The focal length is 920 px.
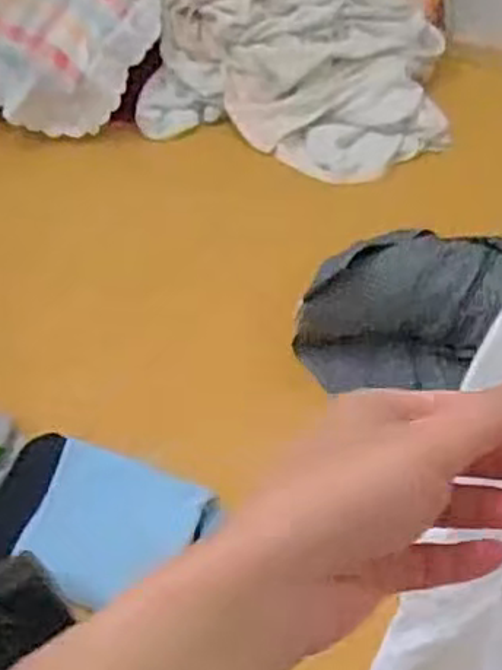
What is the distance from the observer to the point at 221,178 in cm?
157.0

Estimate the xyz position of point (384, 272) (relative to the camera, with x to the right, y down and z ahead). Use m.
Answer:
(0.170, -0.076, 1.197)

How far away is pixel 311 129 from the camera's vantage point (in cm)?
157.8

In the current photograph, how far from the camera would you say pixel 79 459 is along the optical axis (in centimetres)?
107.4

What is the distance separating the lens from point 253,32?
1.629 m

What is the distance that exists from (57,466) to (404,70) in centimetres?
90.6

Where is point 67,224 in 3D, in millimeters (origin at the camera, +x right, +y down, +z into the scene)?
(-300, -175, 1588)

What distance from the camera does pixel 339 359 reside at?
1224 mm

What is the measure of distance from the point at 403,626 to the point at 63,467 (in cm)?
60.3

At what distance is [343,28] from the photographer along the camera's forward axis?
161.5cm

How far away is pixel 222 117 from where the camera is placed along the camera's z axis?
1.633 meters

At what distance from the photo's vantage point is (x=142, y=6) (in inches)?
62.62

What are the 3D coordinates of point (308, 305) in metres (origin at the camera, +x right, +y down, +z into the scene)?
(0.075, -0.034, 1.218)

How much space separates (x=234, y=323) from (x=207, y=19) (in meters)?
0.545

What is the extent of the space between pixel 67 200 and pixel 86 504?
69.1 cm

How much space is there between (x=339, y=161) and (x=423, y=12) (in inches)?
12.67

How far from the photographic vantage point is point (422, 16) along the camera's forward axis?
64.29 inches
